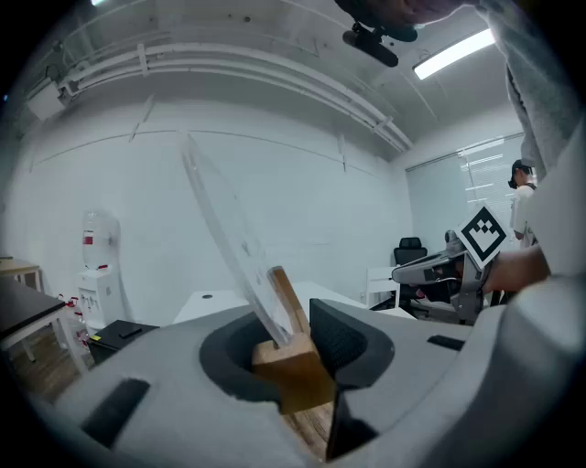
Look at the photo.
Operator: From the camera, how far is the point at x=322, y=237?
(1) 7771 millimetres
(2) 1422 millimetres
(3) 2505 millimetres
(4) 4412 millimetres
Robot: (2)
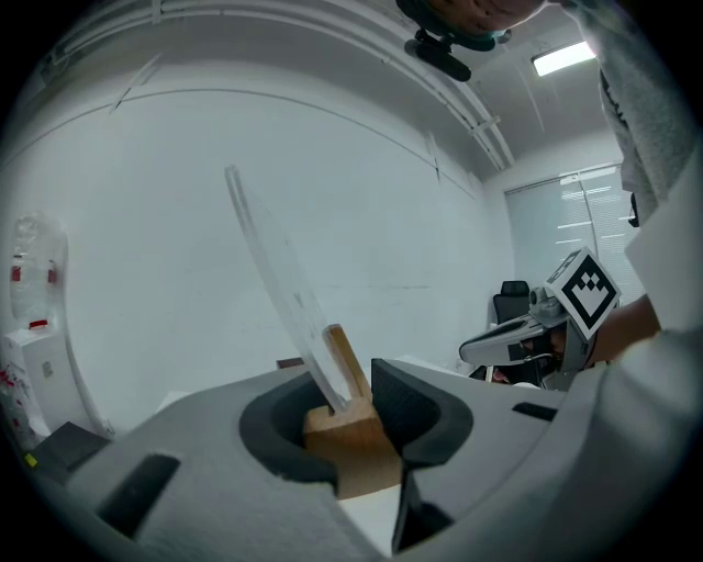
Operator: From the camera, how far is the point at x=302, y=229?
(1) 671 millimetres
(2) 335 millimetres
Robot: (1)
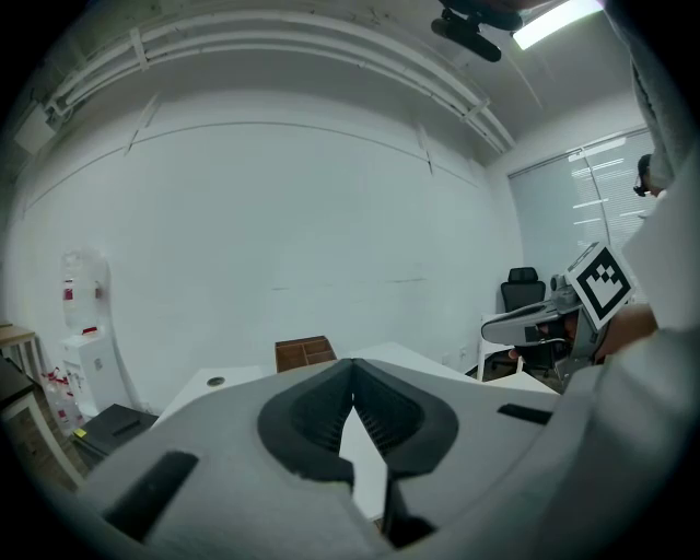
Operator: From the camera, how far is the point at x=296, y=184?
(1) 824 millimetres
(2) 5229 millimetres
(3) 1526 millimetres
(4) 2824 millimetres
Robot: (1)
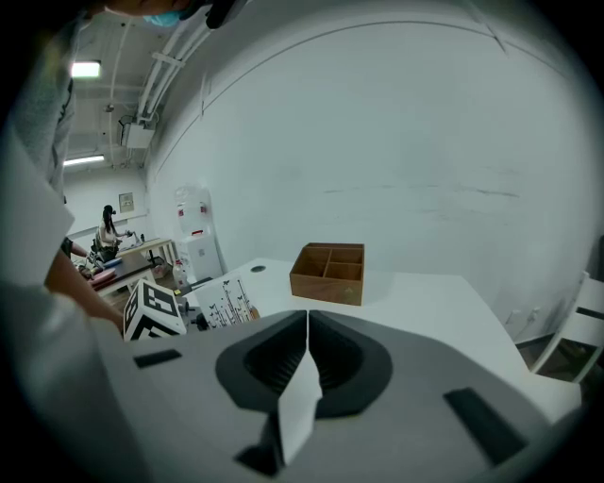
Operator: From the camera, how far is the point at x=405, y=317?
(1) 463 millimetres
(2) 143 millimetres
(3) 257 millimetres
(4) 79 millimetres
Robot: (3)
